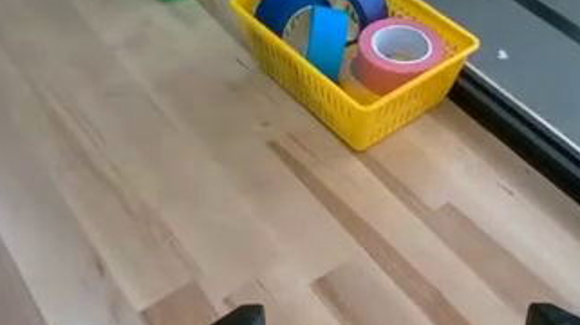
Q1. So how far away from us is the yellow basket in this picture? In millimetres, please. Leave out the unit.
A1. 380

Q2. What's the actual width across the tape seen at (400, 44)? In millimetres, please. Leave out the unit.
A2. 64

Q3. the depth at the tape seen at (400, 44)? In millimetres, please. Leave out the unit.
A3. 418

